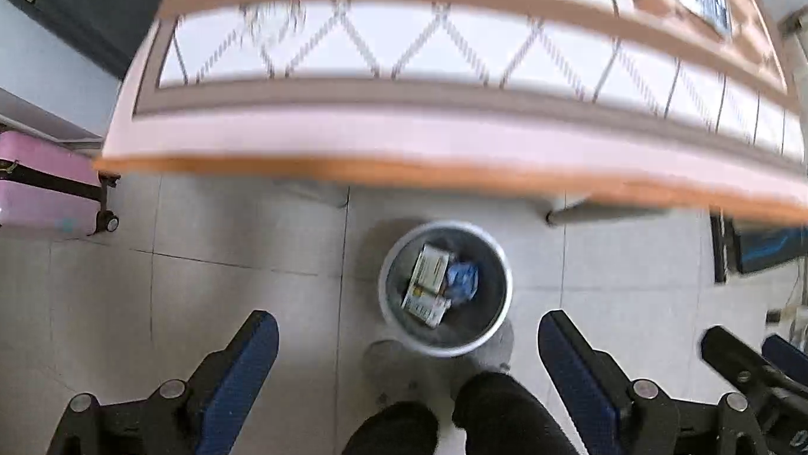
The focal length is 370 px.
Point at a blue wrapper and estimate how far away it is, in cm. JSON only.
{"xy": [460, 274], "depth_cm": 75.5}
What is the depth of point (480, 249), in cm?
68.1
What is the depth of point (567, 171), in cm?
20.0
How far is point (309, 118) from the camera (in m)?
0.199
